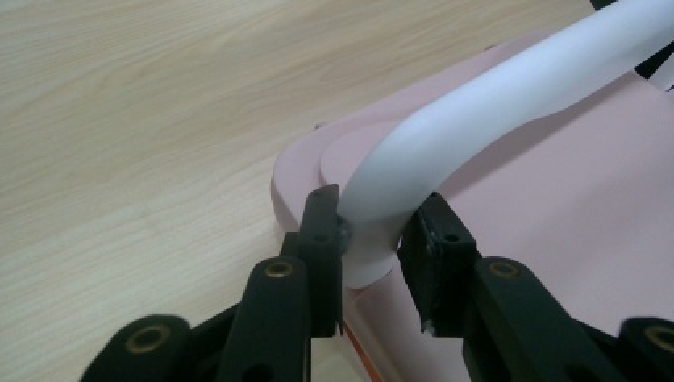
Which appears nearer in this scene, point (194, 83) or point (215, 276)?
point (215, 276)

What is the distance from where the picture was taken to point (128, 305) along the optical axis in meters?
0.272

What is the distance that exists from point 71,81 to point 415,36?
33.4cm

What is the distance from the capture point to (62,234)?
27.4 cm

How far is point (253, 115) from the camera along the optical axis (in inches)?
12.86

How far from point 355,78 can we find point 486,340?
0.322 metres

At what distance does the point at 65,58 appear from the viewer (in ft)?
0.994

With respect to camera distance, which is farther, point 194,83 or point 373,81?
point 373,81

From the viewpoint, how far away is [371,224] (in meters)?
0.090

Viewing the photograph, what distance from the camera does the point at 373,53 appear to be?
14.47 inches

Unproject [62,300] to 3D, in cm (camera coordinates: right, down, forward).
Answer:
(-20.9, 8.3, 26.4)

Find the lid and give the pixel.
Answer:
(563,224)

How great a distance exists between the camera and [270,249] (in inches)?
11.93

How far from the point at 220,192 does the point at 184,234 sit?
0.045 metres

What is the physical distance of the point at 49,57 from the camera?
30.0 cm

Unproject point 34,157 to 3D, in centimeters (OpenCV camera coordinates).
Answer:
(-24.4, -2.7, 28.1)

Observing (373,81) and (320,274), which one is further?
(373,81)

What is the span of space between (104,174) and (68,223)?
0.046 m

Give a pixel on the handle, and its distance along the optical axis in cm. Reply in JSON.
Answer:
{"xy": [499, 112], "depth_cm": 7.7}
